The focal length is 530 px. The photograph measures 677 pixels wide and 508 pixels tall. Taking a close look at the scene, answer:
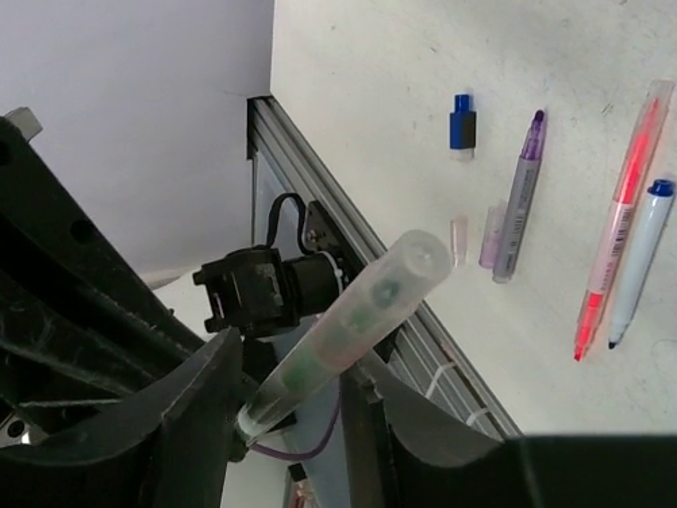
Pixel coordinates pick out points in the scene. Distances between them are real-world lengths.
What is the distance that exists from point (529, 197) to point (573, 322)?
74mm

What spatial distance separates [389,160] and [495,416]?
217 millimetres

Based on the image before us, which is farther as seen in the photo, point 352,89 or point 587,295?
point 352,89

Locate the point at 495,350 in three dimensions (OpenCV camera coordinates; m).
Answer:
(0.107, 0.066, 0.363)

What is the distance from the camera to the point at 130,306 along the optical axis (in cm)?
15.9

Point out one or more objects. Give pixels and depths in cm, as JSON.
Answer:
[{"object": "red pen", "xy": [620, 234], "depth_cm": 25.3}, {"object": "purple pen", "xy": [518, 199], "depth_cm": 30.7}, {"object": "pale purple cap", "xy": [491, 235], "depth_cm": 33.7}, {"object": "loose blue cap", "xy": [462, 126], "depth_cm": 33.8}]

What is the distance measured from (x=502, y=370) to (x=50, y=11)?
58.4 cm

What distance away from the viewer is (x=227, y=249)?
89.6 centimetres

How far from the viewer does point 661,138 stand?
23.5 centimetres

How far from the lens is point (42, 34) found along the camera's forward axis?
0.58 metres

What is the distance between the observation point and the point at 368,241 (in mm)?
511

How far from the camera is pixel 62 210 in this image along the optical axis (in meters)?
0.16

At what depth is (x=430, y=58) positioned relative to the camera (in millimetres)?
372

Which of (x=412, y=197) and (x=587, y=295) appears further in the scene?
(x=412, y=197)

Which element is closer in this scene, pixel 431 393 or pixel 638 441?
pixel 638 441

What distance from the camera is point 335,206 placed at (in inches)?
22.23

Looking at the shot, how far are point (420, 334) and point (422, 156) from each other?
15.2cm

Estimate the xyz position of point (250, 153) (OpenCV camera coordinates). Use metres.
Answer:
(-0.132, -0.150, 0.796)
